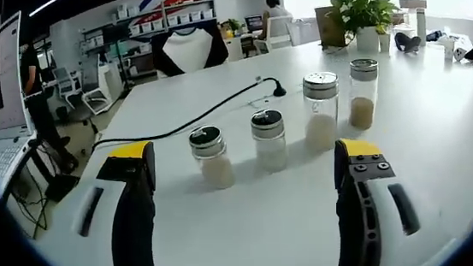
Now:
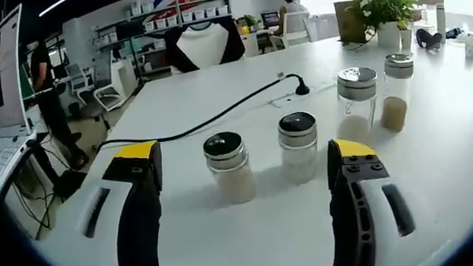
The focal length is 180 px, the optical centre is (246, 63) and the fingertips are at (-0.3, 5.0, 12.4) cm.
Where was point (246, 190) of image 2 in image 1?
[226, 177]
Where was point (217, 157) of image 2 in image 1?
[200, 146]
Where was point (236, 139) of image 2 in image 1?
[215, 132]
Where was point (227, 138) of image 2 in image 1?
[208, 131]
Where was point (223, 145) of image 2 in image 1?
[205, 136]
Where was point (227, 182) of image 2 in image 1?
[209, 170]
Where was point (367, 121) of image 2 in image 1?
[333, 119]
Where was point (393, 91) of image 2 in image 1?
[361, 92]
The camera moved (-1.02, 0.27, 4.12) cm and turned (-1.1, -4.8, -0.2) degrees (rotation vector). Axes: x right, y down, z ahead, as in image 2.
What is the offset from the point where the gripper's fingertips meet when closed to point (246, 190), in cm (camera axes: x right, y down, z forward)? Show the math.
In image 1: (226, 177)
Lens distortion: too large to triangulate
Estimated depth ≈ 17.0 cm
Right of the camera ≈ 0.1 cm
Down from the camera ≈ 14.5 cm
From the fingertips = (right, down, depth) - fingertips = (0.1, 14.5, 17.0) - (-0.3, 5.0, 12.4) = (0.4, 9.5, 4.6) cm
Between the fingers? no
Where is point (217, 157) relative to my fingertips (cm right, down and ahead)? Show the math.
In image 1: (200, 146)
Lens distortion: significant, but it mostly cancels in the depth
Corrected for the turn = (200, 146) rotated by (1.1, 4.8, 0.2) degrees = (216, 140)
Disparity in y = 140 - 157 = -17 px
Pixels from centre = 140 - 63 = 77 px
Depth = (focal length * move down - pixels from centre * move ahead) / disparity = (180 * 0.27 - 77 * 4.12) / (-17) = (48.6 - 317.24) / (-17) = -268.64 / (-17) = 15.8 cm
Right of the camera ≈ -2.8 cm
Down from the camera ≈ 9.2 cm
From the fingertips = (right, down, depth) - fingertips = (-2.8, 9.2, 15.8) - (-0.3, 5.0, 12.4) = (-2.5, 4.2, 3.4) cm
Between the fingers? no
